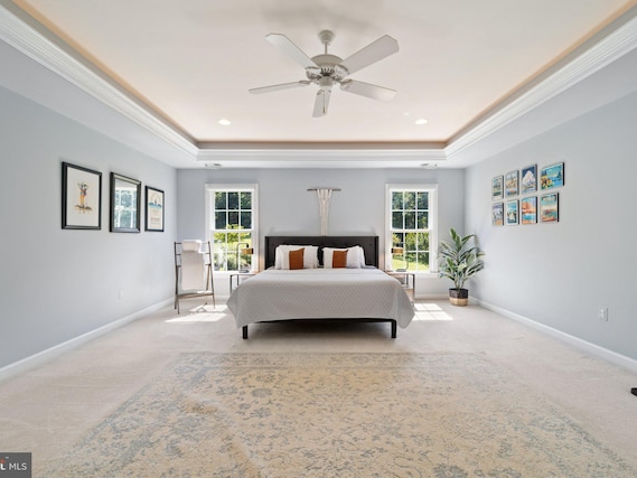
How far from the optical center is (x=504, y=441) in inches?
75.1

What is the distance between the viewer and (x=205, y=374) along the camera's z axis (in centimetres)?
283

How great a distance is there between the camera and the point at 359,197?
6.22 meters

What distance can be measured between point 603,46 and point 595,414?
96.9 inches

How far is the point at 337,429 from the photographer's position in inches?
79.4

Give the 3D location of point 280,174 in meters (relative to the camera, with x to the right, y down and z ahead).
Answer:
(-0.69, -1.17, 6.20)

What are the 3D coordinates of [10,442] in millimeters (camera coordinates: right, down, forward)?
(-1692, 1119, 1860)

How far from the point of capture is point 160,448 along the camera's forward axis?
1.83m

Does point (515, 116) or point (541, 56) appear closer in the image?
point (541, 56)

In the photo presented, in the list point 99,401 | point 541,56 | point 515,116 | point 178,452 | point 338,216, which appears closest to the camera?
point 178,452

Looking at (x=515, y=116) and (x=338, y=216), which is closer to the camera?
(x=515, y=116)

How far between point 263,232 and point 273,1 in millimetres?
4283

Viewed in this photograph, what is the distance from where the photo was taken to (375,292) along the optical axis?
12.5ft

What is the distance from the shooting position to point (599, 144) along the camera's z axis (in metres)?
3.33

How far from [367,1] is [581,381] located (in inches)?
126

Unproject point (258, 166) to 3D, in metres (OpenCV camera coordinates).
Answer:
(-1.05, -1.27, 5.97)

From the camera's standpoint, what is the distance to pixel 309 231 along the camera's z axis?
620cm

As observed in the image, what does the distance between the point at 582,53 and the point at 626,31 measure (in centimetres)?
36

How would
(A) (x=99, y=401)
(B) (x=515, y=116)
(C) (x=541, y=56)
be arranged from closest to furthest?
(A) (x=99, y=401) → (C) (x=541, y=56) → (B) (x=515, y=116)

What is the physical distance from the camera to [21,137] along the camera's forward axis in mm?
2903

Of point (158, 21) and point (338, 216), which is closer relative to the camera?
point (158, 21)

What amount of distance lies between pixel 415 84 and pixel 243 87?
5.61 feet

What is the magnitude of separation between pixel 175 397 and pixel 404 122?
4.01 m
